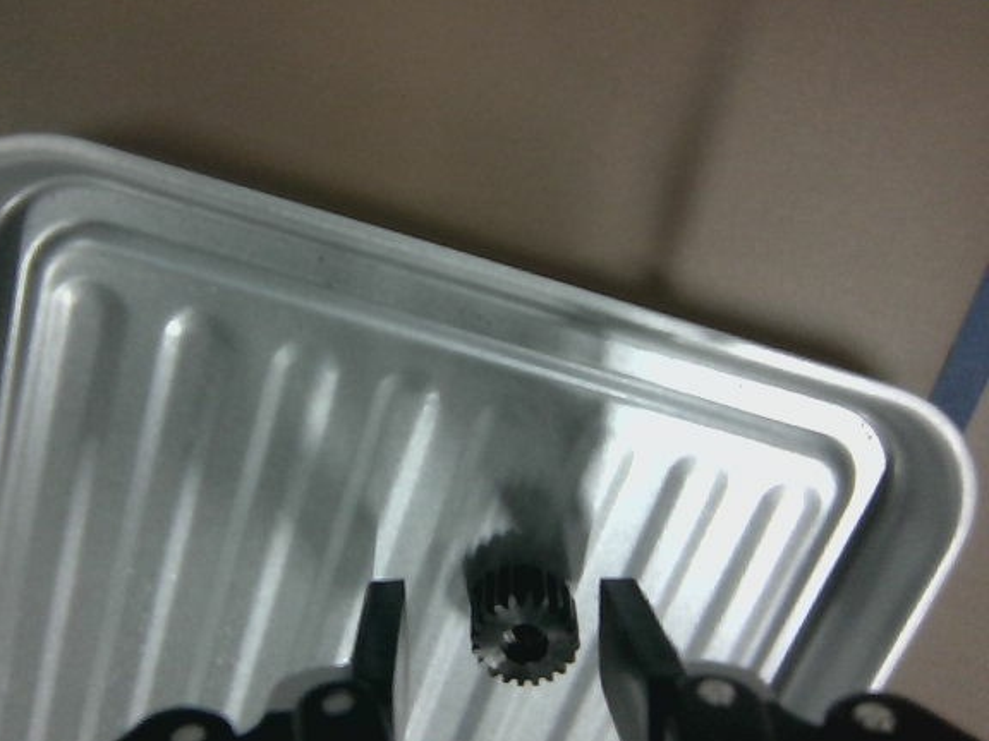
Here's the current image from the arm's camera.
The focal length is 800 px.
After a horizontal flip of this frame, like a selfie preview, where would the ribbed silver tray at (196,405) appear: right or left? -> right
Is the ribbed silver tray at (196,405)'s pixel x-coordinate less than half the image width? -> yes
